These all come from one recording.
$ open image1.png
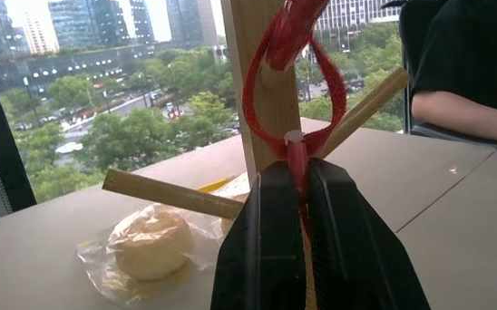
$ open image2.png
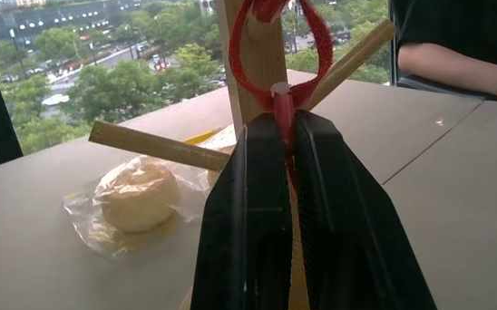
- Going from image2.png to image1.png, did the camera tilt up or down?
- Up.
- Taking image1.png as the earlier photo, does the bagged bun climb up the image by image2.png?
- Yes.
